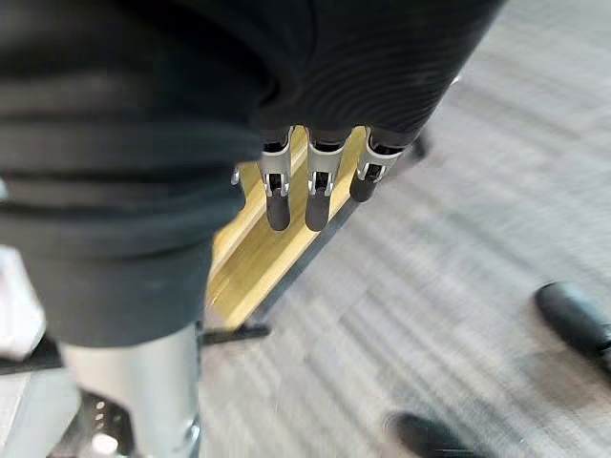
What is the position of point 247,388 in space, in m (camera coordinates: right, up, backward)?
(-0.120, -0.358, -0.689)

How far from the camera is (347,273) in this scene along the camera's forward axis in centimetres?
62.9

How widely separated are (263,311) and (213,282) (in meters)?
0.149

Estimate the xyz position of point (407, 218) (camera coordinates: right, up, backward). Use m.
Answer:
(0.226, 0.046, -0.594)

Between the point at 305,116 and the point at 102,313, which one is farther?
the point at 305,116

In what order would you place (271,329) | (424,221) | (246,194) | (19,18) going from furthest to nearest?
(271,329) → (424,221) → (246,194) → (19,18)

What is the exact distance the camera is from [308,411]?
1.994ft

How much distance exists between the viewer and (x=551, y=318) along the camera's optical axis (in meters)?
0.446

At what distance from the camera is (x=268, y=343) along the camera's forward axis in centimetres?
68.6

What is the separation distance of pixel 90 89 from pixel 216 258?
407mm

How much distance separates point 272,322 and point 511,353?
46.9 centimetres

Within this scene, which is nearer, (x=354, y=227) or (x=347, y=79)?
(x=347, y=79)

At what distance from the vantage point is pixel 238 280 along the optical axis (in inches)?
24.04

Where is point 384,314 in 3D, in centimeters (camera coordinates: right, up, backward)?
(17.3, -14.9, -57.6)

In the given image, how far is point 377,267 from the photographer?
60.1cm

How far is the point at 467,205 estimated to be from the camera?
546 millimetres

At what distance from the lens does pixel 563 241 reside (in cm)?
46.8

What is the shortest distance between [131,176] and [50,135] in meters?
0.010

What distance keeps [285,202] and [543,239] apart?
1.746 ft

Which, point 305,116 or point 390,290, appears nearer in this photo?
point 305,116

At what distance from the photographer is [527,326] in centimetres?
47.0

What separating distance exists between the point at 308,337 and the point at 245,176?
0.399 meters

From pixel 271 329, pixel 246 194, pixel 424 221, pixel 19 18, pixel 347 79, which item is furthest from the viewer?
pixel 271 329
